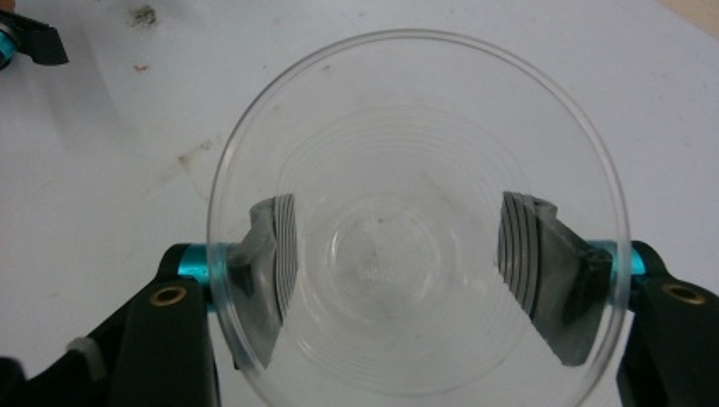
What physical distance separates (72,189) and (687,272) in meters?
0.37

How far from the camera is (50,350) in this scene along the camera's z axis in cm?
19.4

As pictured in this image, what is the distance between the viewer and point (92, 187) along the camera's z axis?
0.765ft

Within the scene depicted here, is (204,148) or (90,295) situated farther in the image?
(204,148)

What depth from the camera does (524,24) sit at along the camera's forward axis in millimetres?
277

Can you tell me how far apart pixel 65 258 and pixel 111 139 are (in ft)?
0.27

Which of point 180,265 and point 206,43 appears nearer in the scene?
point 180,265

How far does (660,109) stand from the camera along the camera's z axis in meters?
0.24

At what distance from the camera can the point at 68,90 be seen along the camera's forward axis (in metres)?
0.27

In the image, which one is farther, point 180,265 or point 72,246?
point 72,246

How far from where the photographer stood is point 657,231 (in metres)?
0.21

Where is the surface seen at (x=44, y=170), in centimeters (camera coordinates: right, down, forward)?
(-20.5, -2.1, 23.9)

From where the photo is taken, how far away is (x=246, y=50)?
27.6 cm

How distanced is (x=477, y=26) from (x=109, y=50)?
0.28 m

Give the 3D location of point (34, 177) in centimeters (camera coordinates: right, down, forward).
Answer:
(-21.0, -1.7, 23.7)

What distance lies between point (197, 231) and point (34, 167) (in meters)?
0.13

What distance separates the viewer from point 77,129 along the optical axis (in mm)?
252

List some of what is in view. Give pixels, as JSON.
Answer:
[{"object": "cup", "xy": [419, 223]}]
